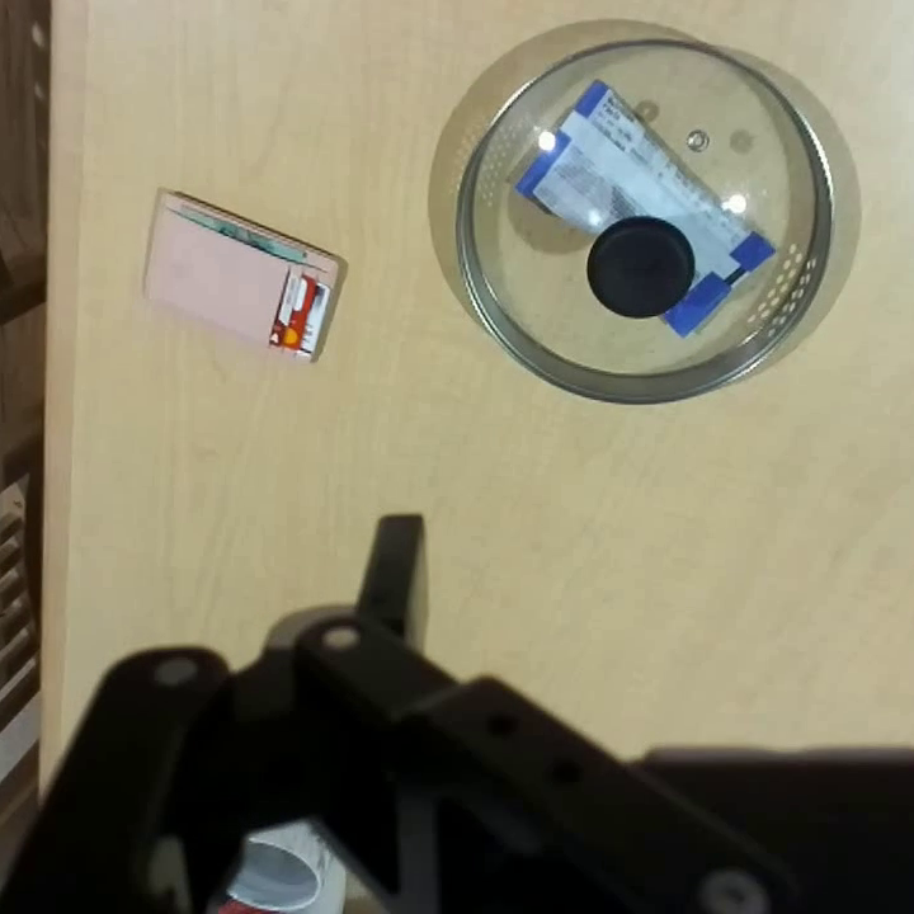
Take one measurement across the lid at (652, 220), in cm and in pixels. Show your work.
Real size ≈ 21.2 cm
Endpoints: (457, 220), (830, 220)
Size in pixels = 830 − 457 = 373 px
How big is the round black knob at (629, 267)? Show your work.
Real size ≈ 5.3 cm
Endpoints: (587, 267), (693, 267)
Size in pixels = 693 − 587 = 106 px
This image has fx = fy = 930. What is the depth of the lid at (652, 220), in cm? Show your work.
Depth = focal length × real size ÷ size in pixels = 930 × 21.2 ÷ 373 = 52.9 cm
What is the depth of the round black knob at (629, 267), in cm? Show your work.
Depth = focal length × real size ÷ size in pixels = 930 × 5.3 ÷ 106 = 46.5 cm
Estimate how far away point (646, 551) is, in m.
0.658
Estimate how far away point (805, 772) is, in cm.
9.5
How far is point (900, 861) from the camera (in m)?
0.083
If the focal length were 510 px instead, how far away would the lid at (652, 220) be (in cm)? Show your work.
Depth = focal length × real size ÷ size in pixels = 510 × 21.2 ÷ 373 = 29.0 cm
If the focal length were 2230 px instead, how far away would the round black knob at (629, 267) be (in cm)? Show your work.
Depth = focal length × real size ÷ size in pixels = 2230 × 5.3 ÷ 106 = 111.5 cm
